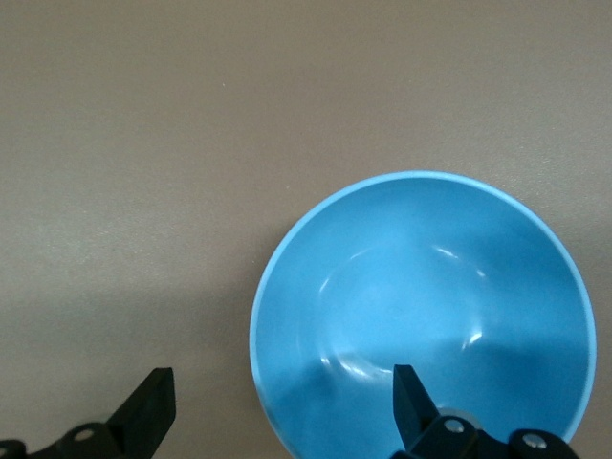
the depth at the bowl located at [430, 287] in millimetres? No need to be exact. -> roughly 190mm
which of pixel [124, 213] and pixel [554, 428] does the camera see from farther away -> pixel [124, 213]
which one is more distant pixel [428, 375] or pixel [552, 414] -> pixel [428, 375]
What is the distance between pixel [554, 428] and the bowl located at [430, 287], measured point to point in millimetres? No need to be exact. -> roughly 75mm
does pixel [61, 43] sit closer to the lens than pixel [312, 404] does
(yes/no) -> no
